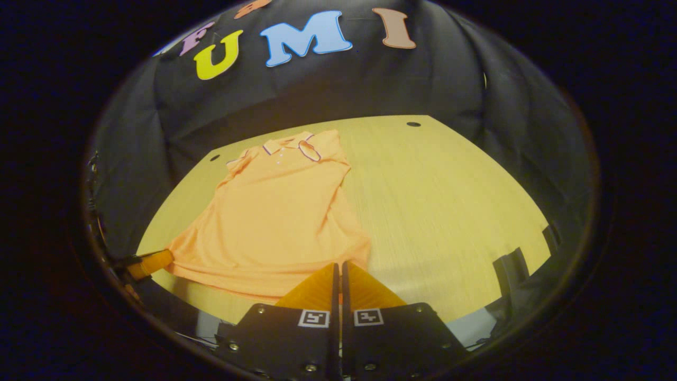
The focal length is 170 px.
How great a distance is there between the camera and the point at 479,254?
16.7cm

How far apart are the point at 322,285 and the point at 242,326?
0.067m

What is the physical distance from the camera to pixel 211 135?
2.015 ft

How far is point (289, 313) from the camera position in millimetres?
71

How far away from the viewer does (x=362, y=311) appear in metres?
0.072

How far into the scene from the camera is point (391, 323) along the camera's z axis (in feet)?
0.200

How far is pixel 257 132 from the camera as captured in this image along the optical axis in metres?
0.676

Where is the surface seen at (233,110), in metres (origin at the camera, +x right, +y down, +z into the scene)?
(-0.452, -0.493, 0.573)

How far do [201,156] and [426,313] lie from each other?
3.241ft

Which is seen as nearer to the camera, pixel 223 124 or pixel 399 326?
pixel 399 326

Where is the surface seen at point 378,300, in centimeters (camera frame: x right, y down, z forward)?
(2.8, 6.5, 9.0)

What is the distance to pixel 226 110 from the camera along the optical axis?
22.21 inches

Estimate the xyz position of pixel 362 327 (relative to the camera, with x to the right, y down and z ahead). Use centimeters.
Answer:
(1.3, 6.1, 5.9)

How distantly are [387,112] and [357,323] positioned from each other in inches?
30.49

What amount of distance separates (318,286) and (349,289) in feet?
0.071

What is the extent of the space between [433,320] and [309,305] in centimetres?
6.9

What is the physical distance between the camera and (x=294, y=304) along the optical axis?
8.5cm

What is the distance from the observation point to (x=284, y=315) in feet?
0.224

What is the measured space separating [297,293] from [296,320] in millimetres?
33
